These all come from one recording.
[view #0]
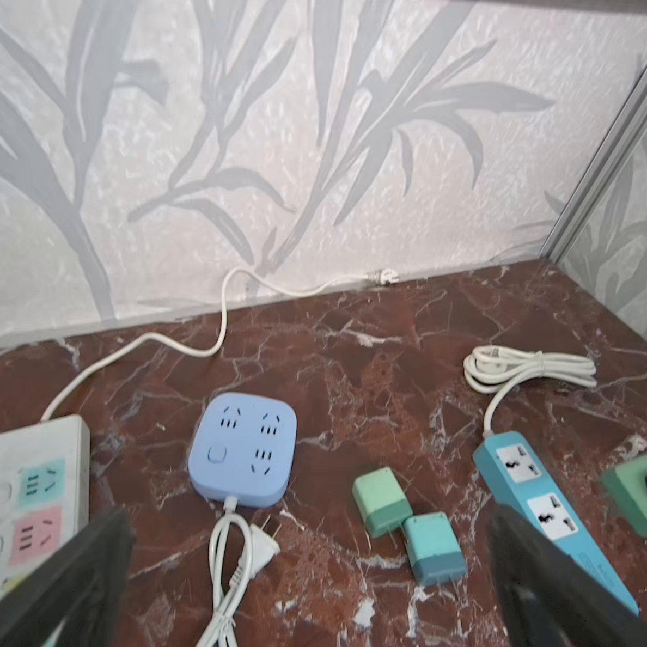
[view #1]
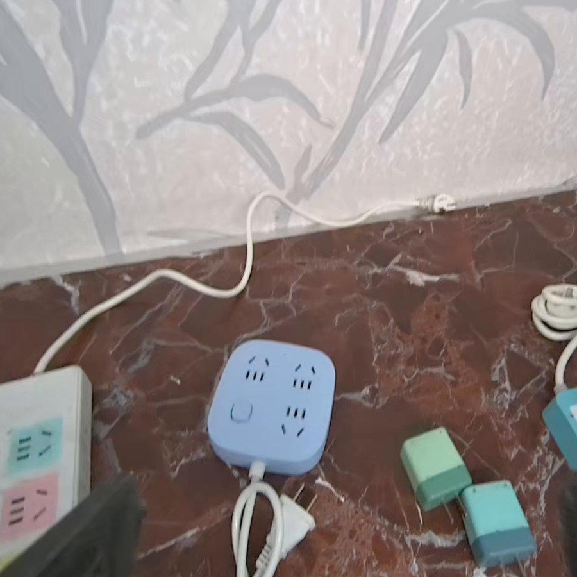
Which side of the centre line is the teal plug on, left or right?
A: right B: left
A
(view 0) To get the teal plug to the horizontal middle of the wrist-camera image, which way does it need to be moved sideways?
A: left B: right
A
